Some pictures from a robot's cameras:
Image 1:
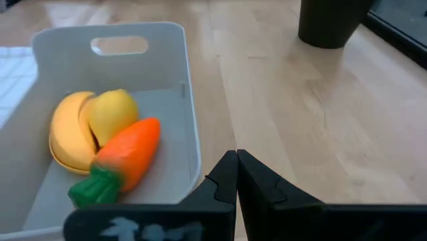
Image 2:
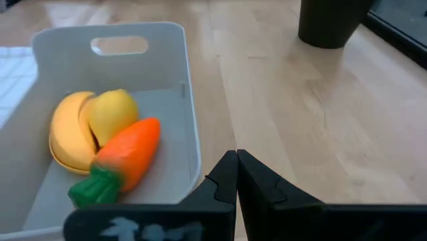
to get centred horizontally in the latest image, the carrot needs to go right.
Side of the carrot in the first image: left.
